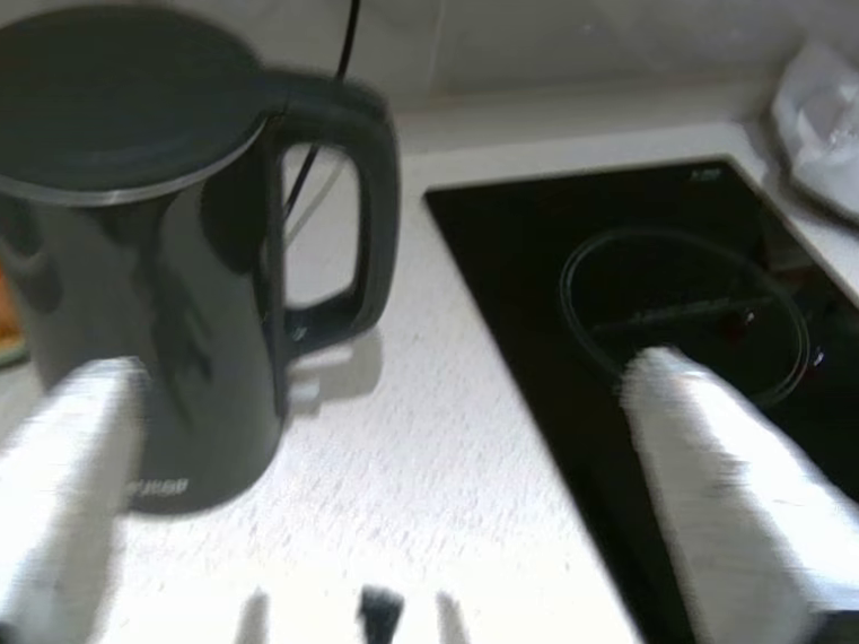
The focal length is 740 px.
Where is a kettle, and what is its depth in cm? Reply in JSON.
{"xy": [128, 260], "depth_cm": 28.7}
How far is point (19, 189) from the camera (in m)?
0.261
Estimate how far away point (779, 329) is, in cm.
56.2
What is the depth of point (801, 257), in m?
0.614
